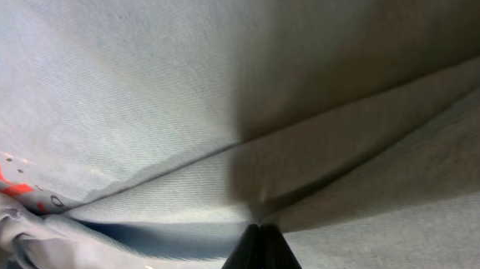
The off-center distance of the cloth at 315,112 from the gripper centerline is 15 millimetres right.
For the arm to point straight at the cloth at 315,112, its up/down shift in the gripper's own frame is 47 millimetres up.
